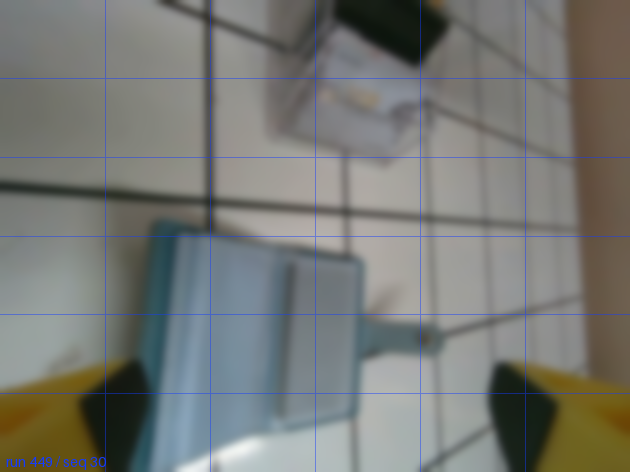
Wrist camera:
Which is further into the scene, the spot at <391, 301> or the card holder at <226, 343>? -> spot at <391, 301>
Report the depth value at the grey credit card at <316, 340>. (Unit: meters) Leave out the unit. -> 0.227
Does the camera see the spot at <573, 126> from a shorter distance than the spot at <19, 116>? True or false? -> false
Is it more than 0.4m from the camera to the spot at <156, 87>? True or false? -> false
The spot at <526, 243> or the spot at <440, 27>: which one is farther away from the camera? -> spot at <526, 243>
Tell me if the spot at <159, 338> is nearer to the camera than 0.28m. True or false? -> true
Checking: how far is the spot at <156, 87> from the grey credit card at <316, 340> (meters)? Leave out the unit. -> 0.159
